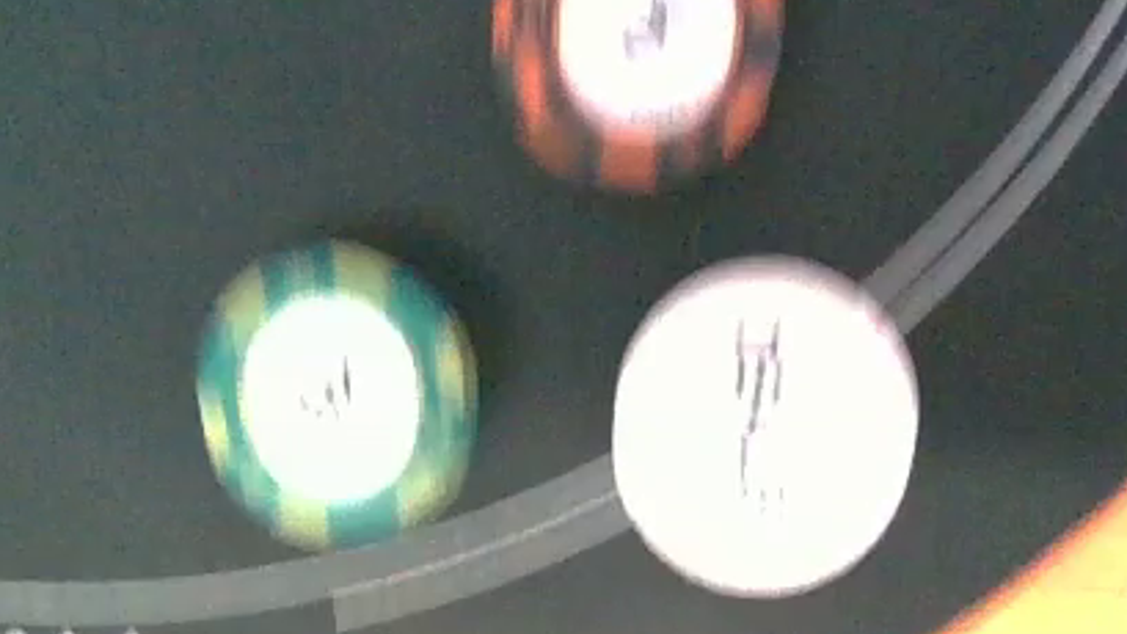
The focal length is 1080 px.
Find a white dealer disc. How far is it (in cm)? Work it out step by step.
Pixel: (770, 387)
Edge pixels: (766, 260), (766, 594)
Span in pixels = 594 - 260 = 334 px
Real span ≈ 5.3 cm
Distance from the camera = focal length * real span / span in pixels = 1080 * 5.3 / 334 = 17.1 cm
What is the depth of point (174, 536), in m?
0.176
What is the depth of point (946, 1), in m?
0.166
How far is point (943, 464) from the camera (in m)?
0.172
